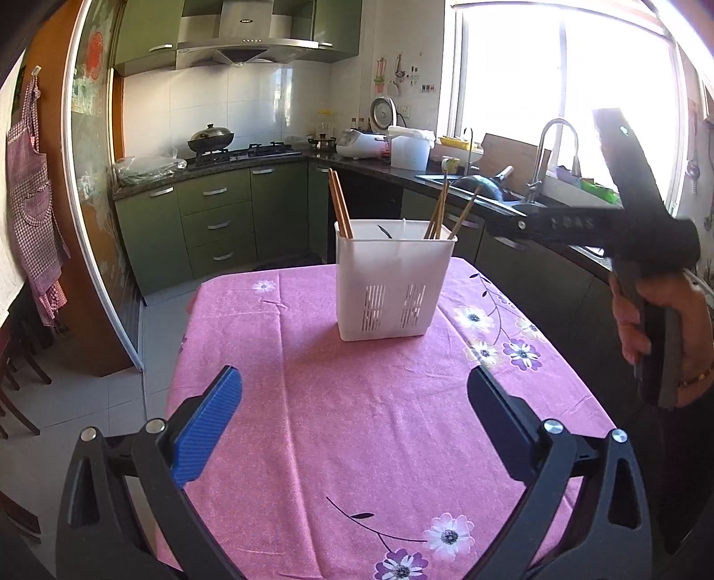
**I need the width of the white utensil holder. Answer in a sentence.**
That'd be about 13.7 centimetres.

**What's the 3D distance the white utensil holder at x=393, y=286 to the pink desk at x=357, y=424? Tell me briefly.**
17.0 centimetres

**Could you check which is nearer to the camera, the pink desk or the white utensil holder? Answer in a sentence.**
The closer one is the pink desk.

